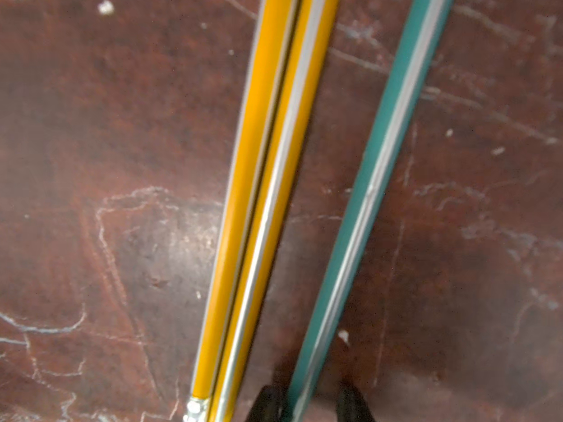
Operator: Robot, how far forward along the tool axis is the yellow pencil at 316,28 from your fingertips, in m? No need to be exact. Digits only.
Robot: 0.01
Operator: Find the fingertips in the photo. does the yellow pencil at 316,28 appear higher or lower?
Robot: higher
